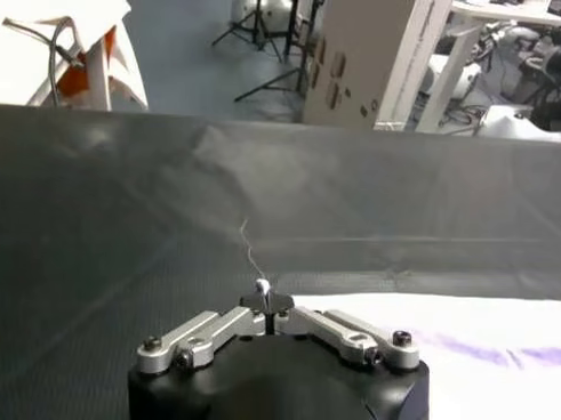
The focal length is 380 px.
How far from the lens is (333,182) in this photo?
334 millimetres

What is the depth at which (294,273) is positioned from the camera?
0.816ft

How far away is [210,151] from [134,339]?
0.623ft

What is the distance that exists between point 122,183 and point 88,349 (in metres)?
0.14

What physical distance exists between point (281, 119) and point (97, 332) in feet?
6.69

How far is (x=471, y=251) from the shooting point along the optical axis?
29.6cm

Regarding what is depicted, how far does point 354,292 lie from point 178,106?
202.7cm

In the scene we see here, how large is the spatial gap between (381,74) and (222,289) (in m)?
1.12

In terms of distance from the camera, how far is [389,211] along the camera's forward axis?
317 millimetres

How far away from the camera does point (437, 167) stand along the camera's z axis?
0.38 meters

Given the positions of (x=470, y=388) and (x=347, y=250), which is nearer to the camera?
(x=470, y=388)

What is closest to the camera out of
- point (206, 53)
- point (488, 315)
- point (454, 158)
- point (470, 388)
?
point (470, 388)

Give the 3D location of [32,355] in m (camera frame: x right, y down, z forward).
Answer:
(-0.125, 0.073, 0.178)

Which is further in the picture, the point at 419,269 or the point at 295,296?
the point at 419,269

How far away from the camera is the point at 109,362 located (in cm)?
18.3

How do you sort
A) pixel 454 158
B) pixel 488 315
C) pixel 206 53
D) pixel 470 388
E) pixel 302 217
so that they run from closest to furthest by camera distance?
1. pixel 470 388
2. pixel 488 315
3. pixel 302 217
4. pixel 454 158
5. pixel 206 53

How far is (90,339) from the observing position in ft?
0.62

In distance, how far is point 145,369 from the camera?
15.1 cm

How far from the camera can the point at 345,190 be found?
0.33 metres

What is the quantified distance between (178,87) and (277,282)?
2.25 meters

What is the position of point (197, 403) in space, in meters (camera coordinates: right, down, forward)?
(-0.031, 0.071, 0.135)

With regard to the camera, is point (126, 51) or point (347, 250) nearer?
point (347, 250)

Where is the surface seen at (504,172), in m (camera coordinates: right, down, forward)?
(0.227, -0.038, 0.399)
